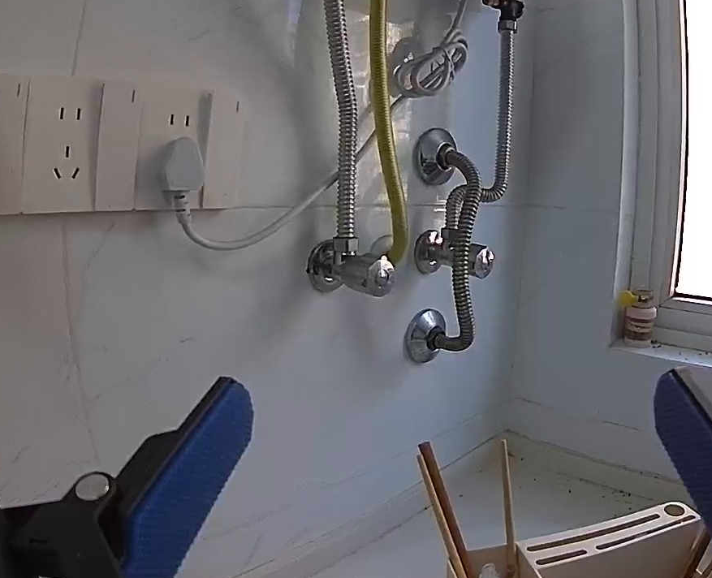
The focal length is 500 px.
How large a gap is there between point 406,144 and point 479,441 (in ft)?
1.486

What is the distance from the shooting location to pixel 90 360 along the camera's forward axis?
0.332 m

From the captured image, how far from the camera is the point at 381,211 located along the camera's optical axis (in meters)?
0.498

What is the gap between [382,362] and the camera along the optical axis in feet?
1.776

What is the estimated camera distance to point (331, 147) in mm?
442

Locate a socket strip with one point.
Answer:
[25,146]

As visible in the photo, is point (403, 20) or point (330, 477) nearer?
point (403, 20)

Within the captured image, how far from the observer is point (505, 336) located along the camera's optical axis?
71.0 cm

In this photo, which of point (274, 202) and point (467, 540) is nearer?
point (274, 202)

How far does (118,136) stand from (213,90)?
0.273ft

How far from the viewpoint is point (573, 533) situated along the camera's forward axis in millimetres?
324

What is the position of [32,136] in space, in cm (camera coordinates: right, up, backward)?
(-21.9, 9.0, -26.8)

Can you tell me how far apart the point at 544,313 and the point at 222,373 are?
480 millimetres

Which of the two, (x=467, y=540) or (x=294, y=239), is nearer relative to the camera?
(x=294, y=239)

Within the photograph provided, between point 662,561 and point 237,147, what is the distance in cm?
47.7

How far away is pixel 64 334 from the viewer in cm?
31.5

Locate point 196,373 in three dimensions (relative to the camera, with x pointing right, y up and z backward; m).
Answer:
(-0.133, -0.070, -0.394)

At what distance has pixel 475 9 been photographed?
1.758 feet
